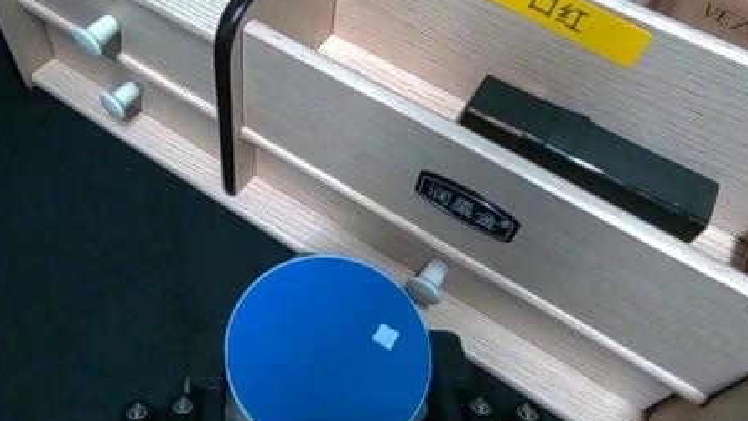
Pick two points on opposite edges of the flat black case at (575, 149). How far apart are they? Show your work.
Real size ≈ 7.6 cm
Endpoints: (471, 97), (710, 216)
Apparent size = √((710 - 471)² + (216 - 97)²) = 267 px
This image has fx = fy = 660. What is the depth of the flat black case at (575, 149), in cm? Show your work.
Depth = focal length · real size / apparent size = 660 · 7.6 / 267 = 18.8 cm
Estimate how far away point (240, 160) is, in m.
0.240
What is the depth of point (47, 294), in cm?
23.2
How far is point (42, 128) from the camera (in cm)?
27.5
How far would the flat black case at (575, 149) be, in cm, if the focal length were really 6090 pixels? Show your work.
Depth = focal length · real size / apparent size = 6090 · 7.6 / 267 = 173.3 cm
